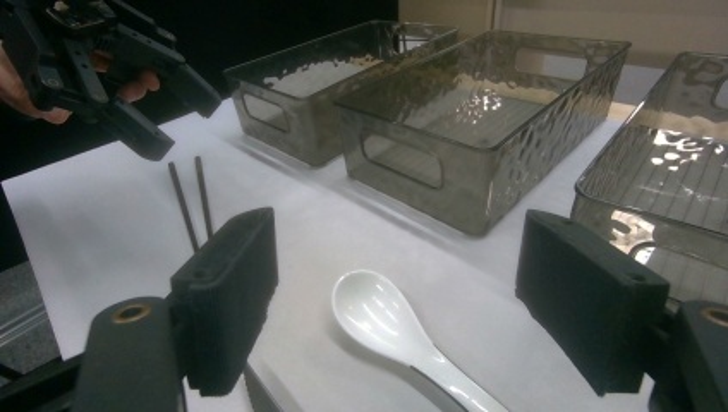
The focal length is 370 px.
- Now determine: the white spoon at pixel x=390, y=330 or the point at x=667, y=172, which is farther from the camera?
= point at x=667, y=172
- What is the true 3D distance from the point at x=665, y=227 to the white spoon at pixel x=390, y=330? Measure in cm. Digits only.
= 14.4
- Say the depth of the point at x=411, y=251. Measure in cm. Digits only.
= 27.8
- how far between the point at x=667, y=172 and the point at x=582, y=241
Measure in cm. Digits only.
= 31.7
- How far from the camera would you say the point at x=335, y=251 is? Measure in cm. Digits only.
= 28.6
- Say the depth of the point at x=665, y=227. Measure in cm. Digits only.
= 16.9
